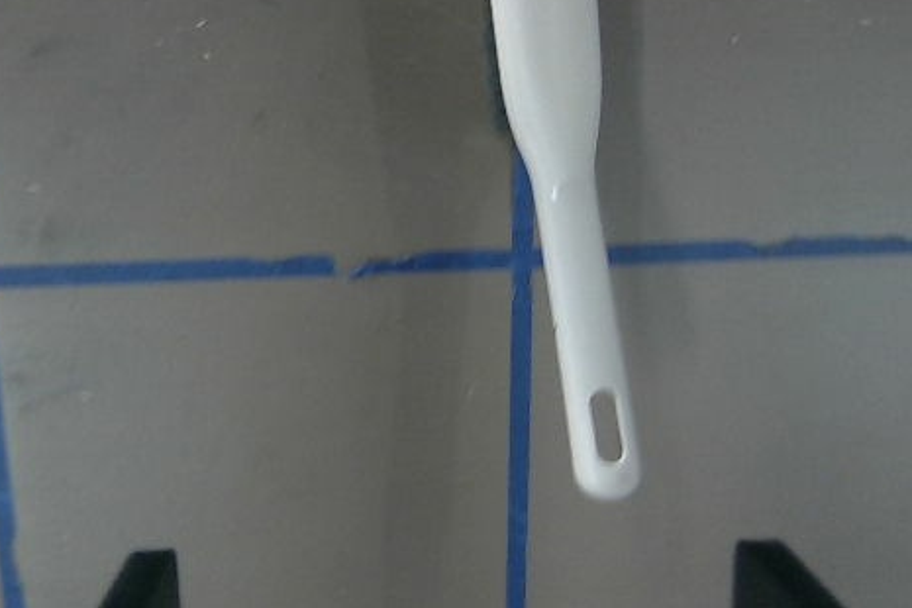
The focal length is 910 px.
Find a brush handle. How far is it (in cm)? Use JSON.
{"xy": [597, 403], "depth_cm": 35.3}
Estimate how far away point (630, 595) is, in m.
0.452
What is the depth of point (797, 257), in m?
0.419
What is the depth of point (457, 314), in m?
0.411
